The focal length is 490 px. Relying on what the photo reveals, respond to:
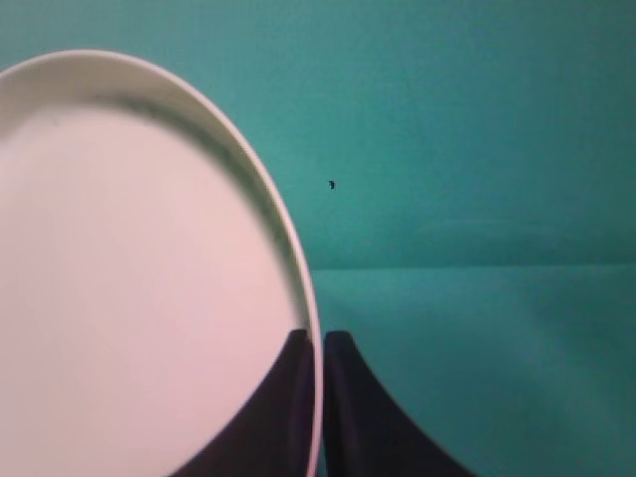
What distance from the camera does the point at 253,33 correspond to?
240mm

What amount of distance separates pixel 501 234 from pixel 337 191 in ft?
0.265

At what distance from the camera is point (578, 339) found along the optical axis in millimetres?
229

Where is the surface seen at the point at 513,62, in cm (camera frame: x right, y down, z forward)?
(9.4, -7.8, 24.0)

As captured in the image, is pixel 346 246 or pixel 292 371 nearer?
pixel 292 371

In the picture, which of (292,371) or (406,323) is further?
(406,323)

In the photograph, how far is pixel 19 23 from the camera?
0.237m

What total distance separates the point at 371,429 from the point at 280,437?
1.4 centimetres

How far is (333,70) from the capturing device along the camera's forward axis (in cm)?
23.9

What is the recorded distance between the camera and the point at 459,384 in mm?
227

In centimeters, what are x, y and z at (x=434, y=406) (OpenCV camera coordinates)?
(5.3, 8.6, 22.6)

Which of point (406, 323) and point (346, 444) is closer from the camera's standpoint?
point (346, 444)

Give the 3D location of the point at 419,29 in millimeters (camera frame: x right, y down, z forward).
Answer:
(49, -94, 241)

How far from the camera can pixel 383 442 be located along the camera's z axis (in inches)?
2.82

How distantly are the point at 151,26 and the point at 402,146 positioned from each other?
13.5cm

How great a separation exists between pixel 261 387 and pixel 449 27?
0.694 ft

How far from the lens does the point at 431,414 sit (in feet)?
0.739

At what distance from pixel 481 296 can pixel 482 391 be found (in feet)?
0.141

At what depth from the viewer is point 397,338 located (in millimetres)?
228

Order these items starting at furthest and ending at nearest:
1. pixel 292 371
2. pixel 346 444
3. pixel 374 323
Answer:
pixel 374 323 → pixel 292 371 → pixel 346 444

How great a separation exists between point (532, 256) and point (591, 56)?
0.103 meters

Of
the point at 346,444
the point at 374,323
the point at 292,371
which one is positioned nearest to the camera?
the point at 346,444

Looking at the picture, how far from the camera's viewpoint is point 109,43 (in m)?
0.237
